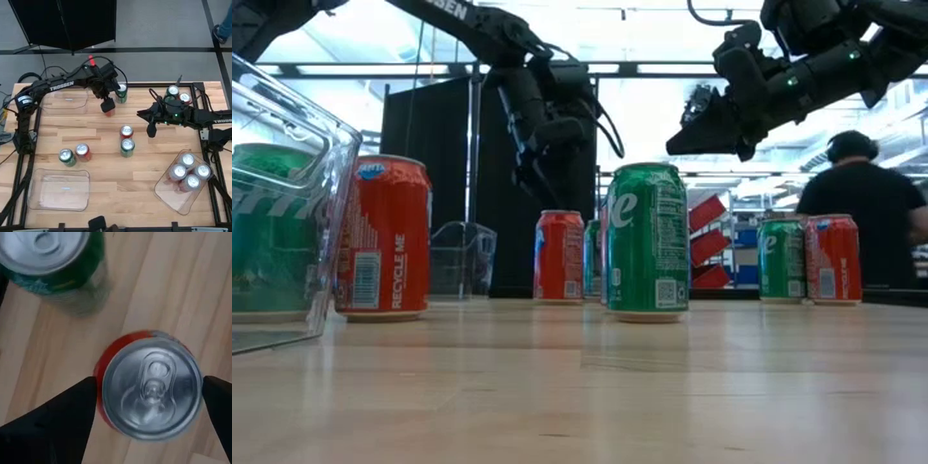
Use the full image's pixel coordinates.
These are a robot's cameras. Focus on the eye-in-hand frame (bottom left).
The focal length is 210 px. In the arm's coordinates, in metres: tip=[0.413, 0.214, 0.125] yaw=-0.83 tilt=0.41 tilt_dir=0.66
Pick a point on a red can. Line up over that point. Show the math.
Red can: at (151, 425)
Spot straight below the gripper: (148, 386)
Offset right in the picture ≈ 0.001 m
Offset up in the picture ≈ -0.018 m
Picture right, in the arm's axes = (cos(yaw), sin(yaw)) = (cos(-0.83), sin(-0.83)) = (0.675, -0.738)
Picture up, in the arm's axes = (-sin(yaw), cos(yaw)) = (0.738, 0.675)
Move = offset right · picture right + offset up · picture up = 0.001 · (0.675, -0.738) + (-0.018) · (0.738, 0.675) = (-0.013, -0.013) m
New position = tip + move = (0.413, 0.214) + (-0.013, -0.013) = (0.400, 0.201) m
Distance to move = √((-0.013)² + (-0.013)²) = 0.018 m
Lined up before moving (within 0.02 m)? 0.018 < 0.02, so yes
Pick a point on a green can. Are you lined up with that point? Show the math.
Green can: at (50, 258)
Spot straight below the gripper: (148, 386)
Offset right in the picture ≈ -0.049 m
Offset up in the picture ≈ 0.065 m
Picture right, in the arm's axes = (cos(yaw), sin(yaw)) = (cos(-0.83), sin(-0.83)) = (0.675, -0.738)
Picture up, in the arm's axes = (-sin(yaw), cos(yaw)) = (0.738, 0.675)
Move = offset right · picture right + offset up · picture up = -0.049 · (0.675, -0.738) + 0.065 · (0.738, 0.675) = (0.015, 0.080) m
New position = tip + move = (0.413, 0.214) + (0.015, 0.080) = (0.428, 0.294) m
Distance to move = √(0.015² + 0.080²) = 0.081 m
Lined up (within 0.02 m)? 0.081 ≥ 0.02, so no
